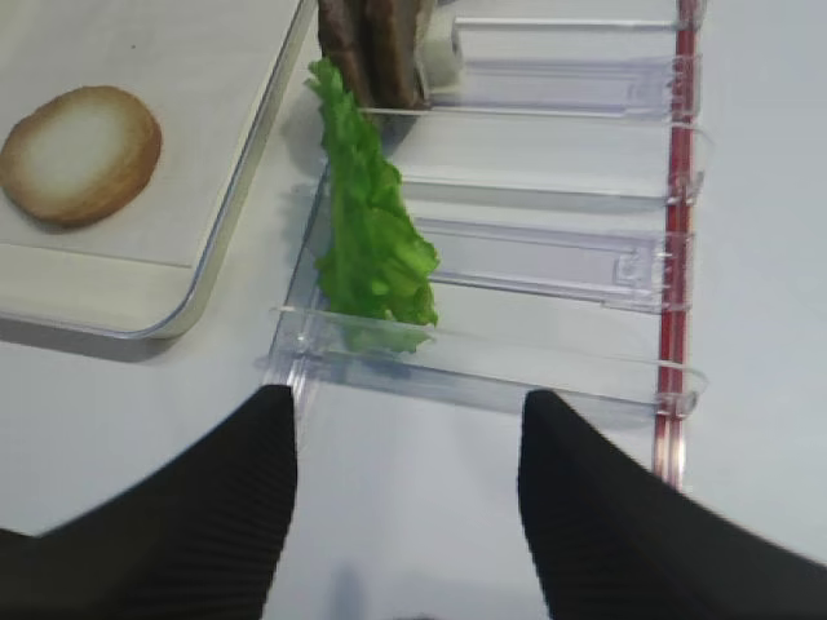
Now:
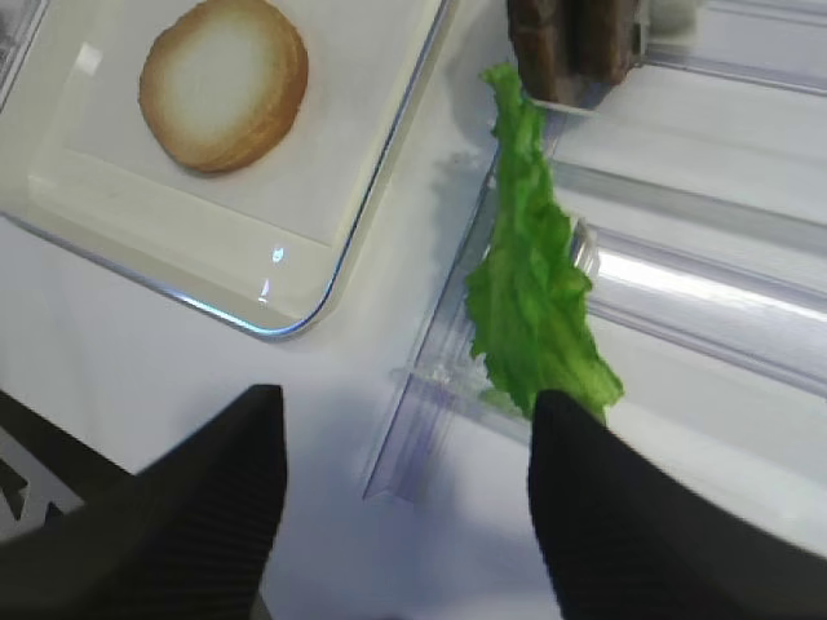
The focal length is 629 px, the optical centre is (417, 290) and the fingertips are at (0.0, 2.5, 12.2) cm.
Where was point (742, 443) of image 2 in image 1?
[547, 347]
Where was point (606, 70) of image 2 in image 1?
[398, 87]
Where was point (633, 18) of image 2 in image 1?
[412, 59]
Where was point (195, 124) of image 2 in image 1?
[54, 183]
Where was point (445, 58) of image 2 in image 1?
[279, 124]
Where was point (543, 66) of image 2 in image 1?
[351, 82]
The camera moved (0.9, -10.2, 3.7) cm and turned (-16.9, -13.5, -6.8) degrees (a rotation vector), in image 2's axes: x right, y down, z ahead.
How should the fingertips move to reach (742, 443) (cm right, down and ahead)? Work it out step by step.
Match in image 1: (547, 347)
Lens distortion: small
With the camera's turn undone = (547, 347) rotated by (16.9, 13.5, 6.8) degrees = (719, 182)
Parallax in y = 182 − 443 = -261 px
Pixels from centre = 182 − 290 = -108 px
Depth = (focal length × move down − pixels from centre × move ahead) / parallax = (629 × (-10.2) − (-108) × 3.7) / (-261) = (-6415.8 − (-399.6)) / (-261) = -6016.2 / (-261) = 23.1 cm
Right of the camera = (x − centre x) × depth / focal length = (742 − 417) × 23.1 / 629 = 11.9 cm
Down from the camera = (y − centre y) × depth / focal length = (443 − 290) × 23.1 / 629 = 5.6 cm
From the fingertips = (right, down, depth) − fingertips = (11.9, 5.6, 23.1) − (0.0, 2.5, 12.2) = (11.9, 3.1, 10.9) cm
If I closed now, would that point be between the fingertips? no
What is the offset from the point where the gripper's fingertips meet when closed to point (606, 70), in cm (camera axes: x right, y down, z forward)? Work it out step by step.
Match in image 1: (398, 87)
Lens distortion: small
With the camera's turn undone = (398, 87) rotated by (16.9, 13.5, 6.8) degrees = (600, -148)
Parallax in y = -148 − 70 = -218 px
Pixels from centre = -148 − 290 = -438 px
Depth = (focal length × move down − pixels from centre × move ahead) / parallax = (629 × (-10.2) − (-438) × 3.7) / (-218) = (-6415.8 − (-1620.6)) / (-218) = -4795.2 / (-218) = 22.0 cm
Right of the camera = (x − centre x) × depth / focal length = (606 − 417) × 22.0 / 629 = 6.6 cm
Down from the camera = (y − centre y) × depth / focal length = (70 − 290) × 22.0 / 629 = -7.7 cm
From the fingertips = (right, down, depth) − fingertips = (6.6, -7.7, 22.0) − (0.0, 2.5, 12.2) = (6.6, -10.2, 9.8) cm
If I closed now, would that point be between the fingertips? no
